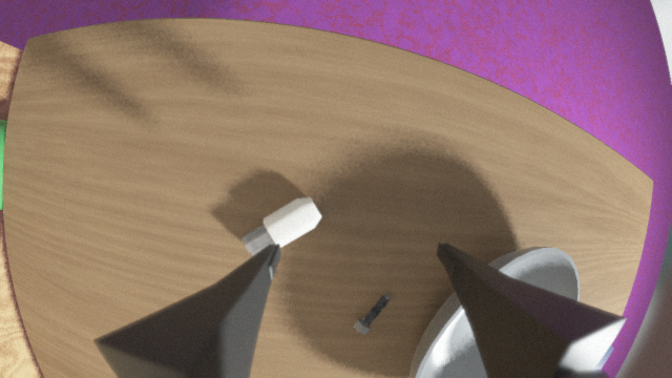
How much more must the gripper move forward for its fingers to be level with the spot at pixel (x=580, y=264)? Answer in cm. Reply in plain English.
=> The remaining forward travel before the fingers are even with the spot at pixel (x=580, y=264) is 7.0 centimeters.
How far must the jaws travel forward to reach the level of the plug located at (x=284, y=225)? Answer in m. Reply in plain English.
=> The gripper's remaining advance to be level with the plug located at (x=284, y=225) is 0.030 meters.
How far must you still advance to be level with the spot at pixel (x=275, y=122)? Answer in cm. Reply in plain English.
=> Only counting the approach direction, the spot at pixel (x=275, y=122) is forward of the fingertip plane by 5.3 centimeters.
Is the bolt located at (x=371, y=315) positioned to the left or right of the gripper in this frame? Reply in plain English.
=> In the photo, the bolt located at (x=371, y=315) is found to the right of the gripper.
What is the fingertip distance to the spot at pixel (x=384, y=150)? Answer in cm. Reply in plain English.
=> The Euclidean distance from the gripper fingertips to the spot at pixel (x=384, y=150) is 6.8 centimeters.
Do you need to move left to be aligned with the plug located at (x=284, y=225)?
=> Yes
